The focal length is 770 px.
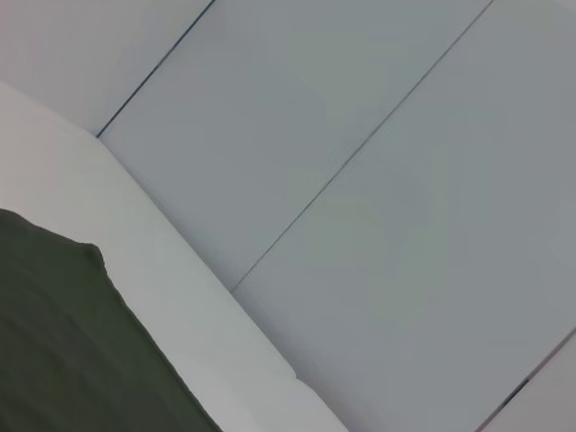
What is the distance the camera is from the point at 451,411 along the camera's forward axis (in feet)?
3.135

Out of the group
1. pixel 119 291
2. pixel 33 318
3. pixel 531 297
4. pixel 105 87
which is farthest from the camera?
pixel 105 87

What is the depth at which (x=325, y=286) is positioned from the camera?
106.7 cm

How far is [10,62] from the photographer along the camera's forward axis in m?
1.085

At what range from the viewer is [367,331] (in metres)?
1.026

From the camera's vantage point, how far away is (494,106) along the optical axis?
1034 millimetres

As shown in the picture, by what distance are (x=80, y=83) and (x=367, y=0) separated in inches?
17.95

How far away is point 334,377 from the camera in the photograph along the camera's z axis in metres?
1.028

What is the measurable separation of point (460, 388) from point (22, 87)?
0.742 m

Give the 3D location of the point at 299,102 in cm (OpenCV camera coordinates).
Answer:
(1.7, -17.1, 115.5)

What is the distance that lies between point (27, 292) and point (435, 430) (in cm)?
56.7

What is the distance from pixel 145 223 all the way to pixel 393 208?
0.342 m

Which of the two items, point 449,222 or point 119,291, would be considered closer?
point 119,291

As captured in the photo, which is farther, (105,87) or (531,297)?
(105,87)

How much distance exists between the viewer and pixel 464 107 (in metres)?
1.050

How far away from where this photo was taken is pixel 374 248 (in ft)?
3.452

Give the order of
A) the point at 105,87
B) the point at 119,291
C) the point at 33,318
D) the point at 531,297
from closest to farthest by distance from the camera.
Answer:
the point at 33,318, the point at 119,291, the point at 531,297, the point at 105,87

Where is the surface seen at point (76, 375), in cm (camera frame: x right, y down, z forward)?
(-15.0, 11.3, 54.4)

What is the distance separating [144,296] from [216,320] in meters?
0.148

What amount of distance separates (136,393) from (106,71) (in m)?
0.731

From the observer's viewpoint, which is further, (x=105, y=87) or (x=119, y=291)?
(x=105, y=87)

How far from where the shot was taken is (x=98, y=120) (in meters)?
1.256

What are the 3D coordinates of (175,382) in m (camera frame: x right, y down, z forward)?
(-0.098, 0.145, 0.670)
